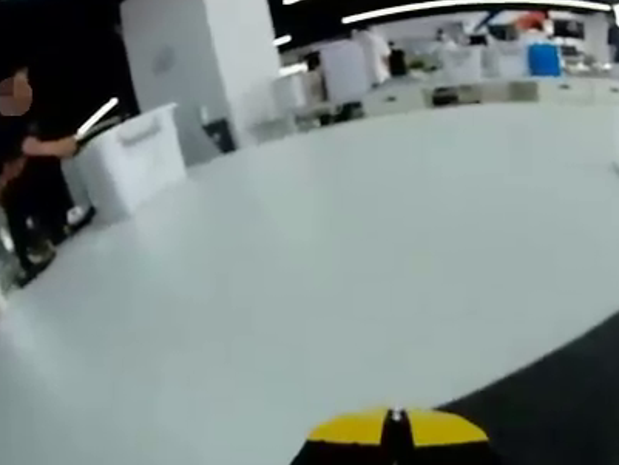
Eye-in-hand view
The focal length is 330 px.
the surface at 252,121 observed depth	8.0 ft
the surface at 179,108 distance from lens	7.7 ft
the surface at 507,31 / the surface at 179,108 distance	16.9 ft
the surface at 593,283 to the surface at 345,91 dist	7.1 ft
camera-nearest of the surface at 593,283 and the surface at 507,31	the surface at 593,283
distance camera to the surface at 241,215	1.4 ft
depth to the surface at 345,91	6.8 ft
